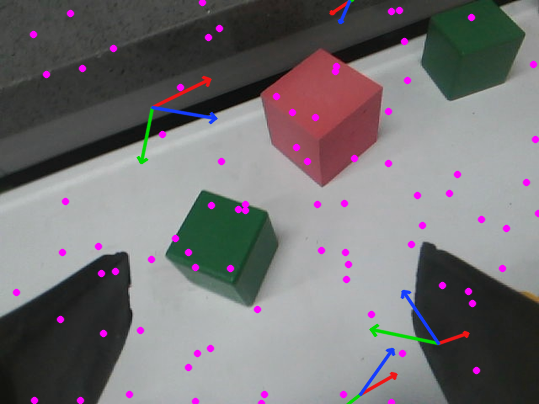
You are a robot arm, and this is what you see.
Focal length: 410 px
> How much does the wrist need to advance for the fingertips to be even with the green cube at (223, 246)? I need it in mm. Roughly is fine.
121 millimeters
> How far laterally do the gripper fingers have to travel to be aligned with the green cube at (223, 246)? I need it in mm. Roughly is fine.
left 25 millimeters
